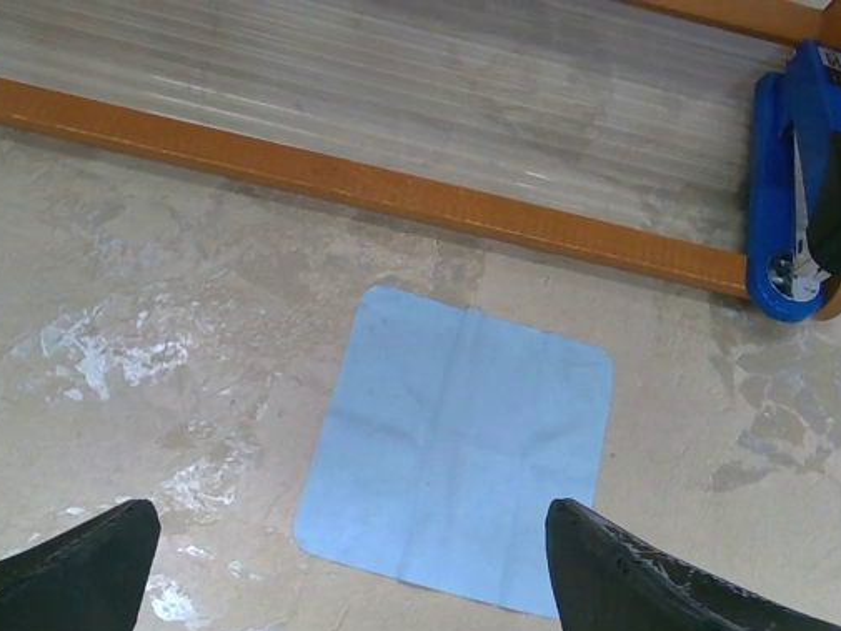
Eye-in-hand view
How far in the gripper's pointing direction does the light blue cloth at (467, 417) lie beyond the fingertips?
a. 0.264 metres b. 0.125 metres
b.
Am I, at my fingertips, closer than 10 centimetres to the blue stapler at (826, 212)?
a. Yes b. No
b.
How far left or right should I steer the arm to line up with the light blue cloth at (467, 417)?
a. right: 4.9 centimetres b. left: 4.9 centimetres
a.
